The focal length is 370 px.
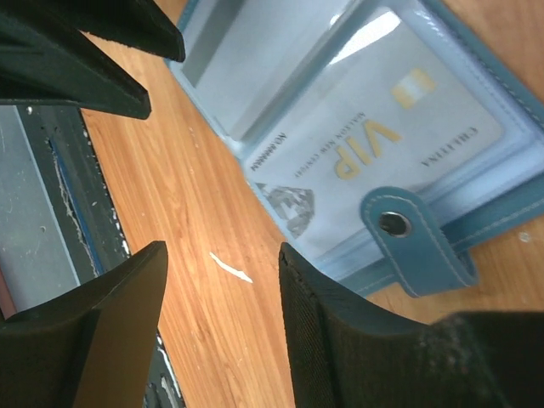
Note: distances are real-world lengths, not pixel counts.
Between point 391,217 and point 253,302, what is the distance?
114 millimetres

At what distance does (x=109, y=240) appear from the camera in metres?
0.300

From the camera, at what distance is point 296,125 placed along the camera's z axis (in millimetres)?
149

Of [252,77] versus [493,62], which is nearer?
[493,62]

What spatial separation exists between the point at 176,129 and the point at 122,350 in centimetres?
14.7

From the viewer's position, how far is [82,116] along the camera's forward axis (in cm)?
27.6

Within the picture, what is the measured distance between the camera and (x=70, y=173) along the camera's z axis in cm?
31.2

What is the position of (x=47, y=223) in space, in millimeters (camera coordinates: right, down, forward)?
(-247, 22, 377)

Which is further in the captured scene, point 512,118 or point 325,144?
point 325,144

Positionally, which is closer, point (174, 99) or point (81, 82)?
point (81, 82)

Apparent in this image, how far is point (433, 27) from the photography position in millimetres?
113

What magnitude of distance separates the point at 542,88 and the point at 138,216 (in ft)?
0.767

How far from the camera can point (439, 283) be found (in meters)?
0.123

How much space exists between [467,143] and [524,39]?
3.1cm

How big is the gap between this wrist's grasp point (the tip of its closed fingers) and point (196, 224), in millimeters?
78

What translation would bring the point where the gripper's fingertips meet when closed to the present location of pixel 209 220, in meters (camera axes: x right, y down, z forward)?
(-0.015, -0.009, 0.065)

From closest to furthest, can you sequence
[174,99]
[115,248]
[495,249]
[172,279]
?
1. [495,249]
2. [174,99]
3. [172,279]
4. [115,248]

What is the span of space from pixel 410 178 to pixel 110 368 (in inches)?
4.19

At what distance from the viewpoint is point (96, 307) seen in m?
0.077

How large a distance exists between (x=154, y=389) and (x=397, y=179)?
299 millimetres

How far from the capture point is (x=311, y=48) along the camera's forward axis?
136 millimetres

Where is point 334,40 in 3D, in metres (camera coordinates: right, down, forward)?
(0.022, -0.058, 0.131)

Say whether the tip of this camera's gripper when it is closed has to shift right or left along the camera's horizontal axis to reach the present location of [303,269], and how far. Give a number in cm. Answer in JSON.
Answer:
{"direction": "right", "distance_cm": 3.1}

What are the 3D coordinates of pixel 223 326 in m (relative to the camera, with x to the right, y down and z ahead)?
(-0.031, 0.078, 0.231)

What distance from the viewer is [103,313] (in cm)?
7.5

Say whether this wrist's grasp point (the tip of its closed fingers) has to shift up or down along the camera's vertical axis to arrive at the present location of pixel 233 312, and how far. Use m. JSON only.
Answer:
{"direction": "down", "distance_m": 0.047}

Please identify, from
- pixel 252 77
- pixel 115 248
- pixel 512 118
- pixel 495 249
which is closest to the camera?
pixel 512 118
